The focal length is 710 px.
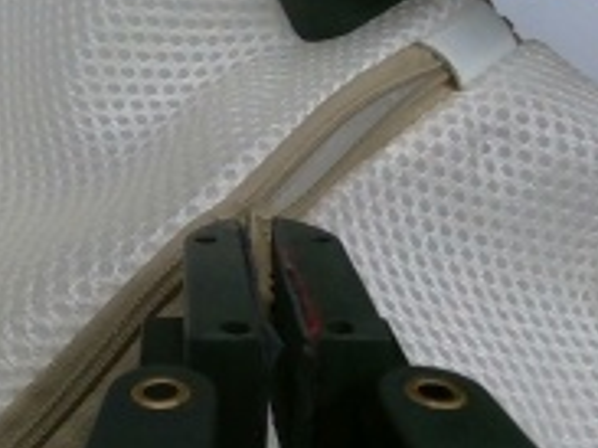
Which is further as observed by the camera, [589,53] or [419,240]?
[589,53]

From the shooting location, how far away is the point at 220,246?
100 millimetres

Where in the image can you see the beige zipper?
(344, 135)

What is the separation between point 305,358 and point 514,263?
0.112 meters

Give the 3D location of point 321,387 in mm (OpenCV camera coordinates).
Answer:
(2, 18, 78)

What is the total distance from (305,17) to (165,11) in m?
0.041

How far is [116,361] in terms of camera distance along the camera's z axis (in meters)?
0.121

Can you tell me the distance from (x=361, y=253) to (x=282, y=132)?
0.035 meters

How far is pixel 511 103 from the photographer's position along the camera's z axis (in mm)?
184

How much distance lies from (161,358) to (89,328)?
4.8cm

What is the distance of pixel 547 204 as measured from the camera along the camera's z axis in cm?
18.6

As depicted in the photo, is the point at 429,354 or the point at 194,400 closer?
the point at 194,400

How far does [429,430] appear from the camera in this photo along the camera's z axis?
67 mm

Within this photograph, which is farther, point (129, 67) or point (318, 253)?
point (129, 67)

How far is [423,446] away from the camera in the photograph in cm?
6.4

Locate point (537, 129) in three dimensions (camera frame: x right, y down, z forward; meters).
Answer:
(0.057, -0.023, 0.184)

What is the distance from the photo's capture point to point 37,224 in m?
0.171

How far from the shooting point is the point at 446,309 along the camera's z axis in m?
0.166
